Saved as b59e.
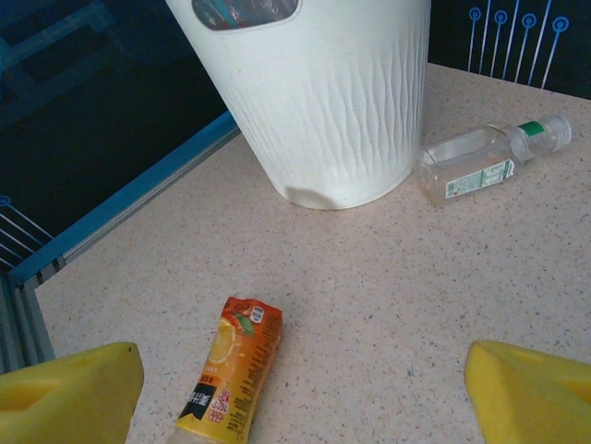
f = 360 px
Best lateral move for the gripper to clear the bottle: left.
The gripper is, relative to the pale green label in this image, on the left.
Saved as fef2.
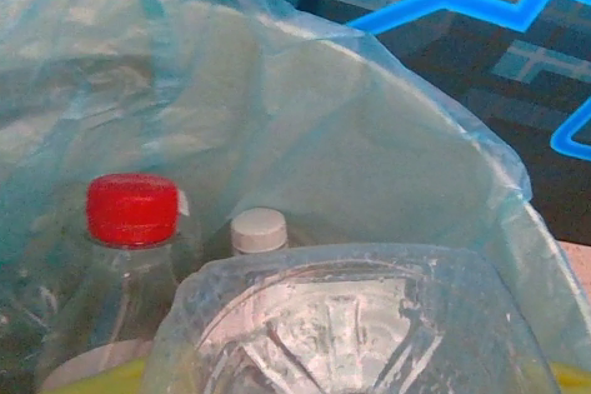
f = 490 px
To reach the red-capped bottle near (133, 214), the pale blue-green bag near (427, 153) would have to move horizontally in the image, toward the left.
